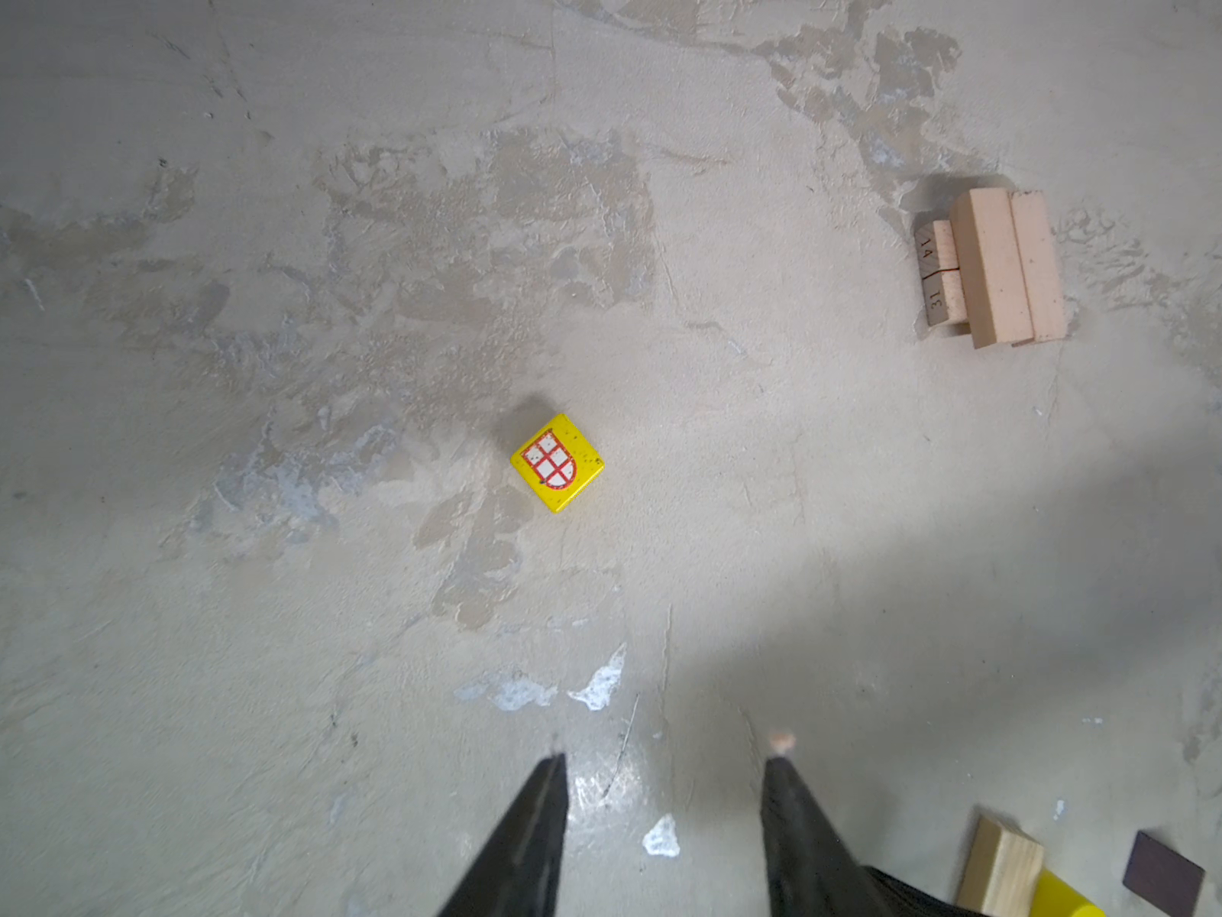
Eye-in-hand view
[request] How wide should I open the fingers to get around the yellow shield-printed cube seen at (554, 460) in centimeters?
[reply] 3
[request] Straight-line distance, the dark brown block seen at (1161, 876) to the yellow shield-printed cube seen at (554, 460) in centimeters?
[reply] 40
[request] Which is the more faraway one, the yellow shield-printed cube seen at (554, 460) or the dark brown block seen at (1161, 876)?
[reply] dark brown block
